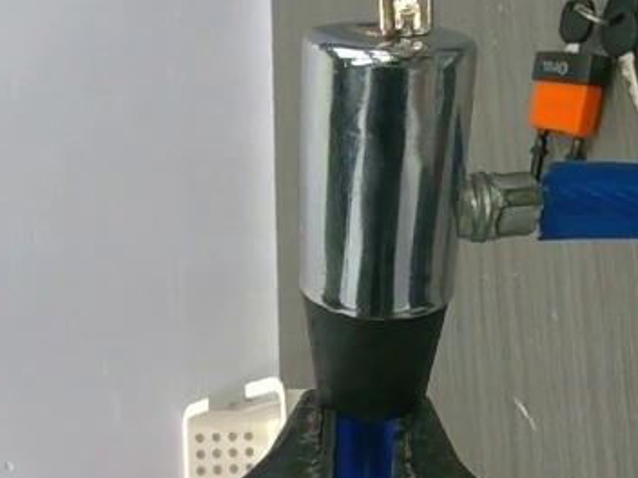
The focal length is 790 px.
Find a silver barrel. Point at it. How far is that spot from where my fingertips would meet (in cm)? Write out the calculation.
Where the fingertips would meet: at (356, 415), depth ≈ 14.9 cm
Silver barrel: at (388, 89), depth ≈ 10.5 cm
Forward = object depth − fingertip depth = 10.5 − 14.9 = -4.4 cm
Right of the fingertips ≈ 0.5 cm
Down from the fingertips ≈ -4.9 cm
Distance = √(forward² + right² + down²) = √((-4.4)² + 0.5² + (-4.9)²) = 6.6 cm
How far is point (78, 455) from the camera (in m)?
0.673
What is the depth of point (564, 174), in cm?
12.4
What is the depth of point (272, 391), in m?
0.578
